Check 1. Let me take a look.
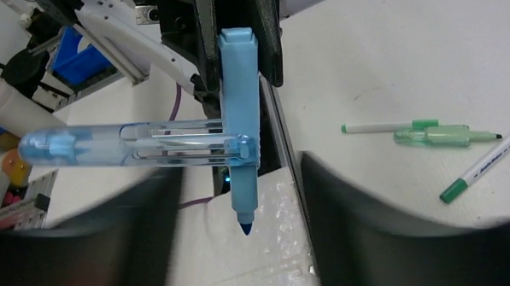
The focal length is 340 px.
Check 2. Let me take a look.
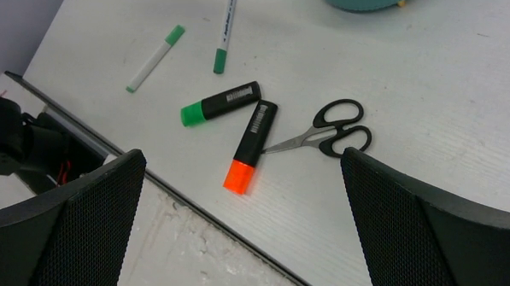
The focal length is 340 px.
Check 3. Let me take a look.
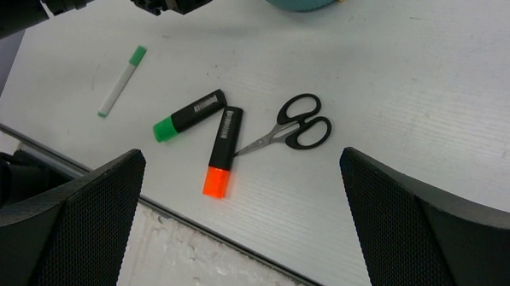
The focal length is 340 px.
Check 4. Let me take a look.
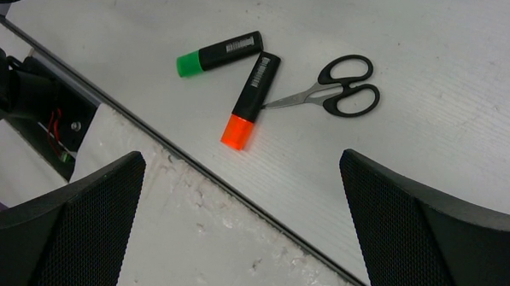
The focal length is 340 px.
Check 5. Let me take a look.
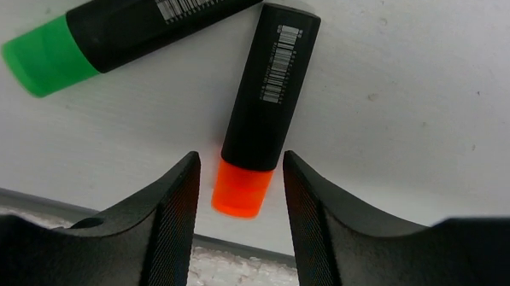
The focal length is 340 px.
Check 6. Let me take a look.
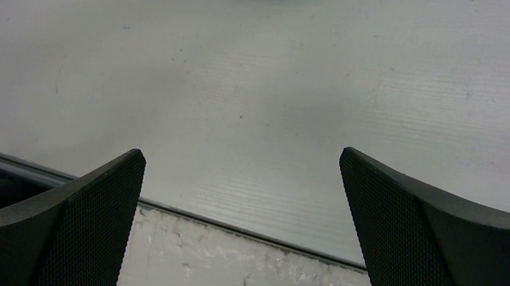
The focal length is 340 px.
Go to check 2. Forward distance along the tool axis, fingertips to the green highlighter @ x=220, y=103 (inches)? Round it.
7 inches
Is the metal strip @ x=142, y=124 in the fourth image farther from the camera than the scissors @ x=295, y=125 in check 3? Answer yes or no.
yes
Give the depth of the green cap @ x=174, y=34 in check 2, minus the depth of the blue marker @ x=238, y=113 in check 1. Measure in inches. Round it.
14 inches
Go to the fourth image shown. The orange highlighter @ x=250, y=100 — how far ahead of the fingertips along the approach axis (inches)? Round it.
6 inches
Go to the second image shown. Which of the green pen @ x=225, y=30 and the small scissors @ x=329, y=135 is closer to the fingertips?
the small scissors
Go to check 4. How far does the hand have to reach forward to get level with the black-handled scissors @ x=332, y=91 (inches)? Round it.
5 inches
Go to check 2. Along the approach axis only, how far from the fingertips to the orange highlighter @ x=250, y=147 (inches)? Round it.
5 inches
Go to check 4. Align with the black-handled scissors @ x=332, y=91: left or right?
right
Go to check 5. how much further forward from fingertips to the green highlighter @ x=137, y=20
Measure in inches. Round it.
1 inch
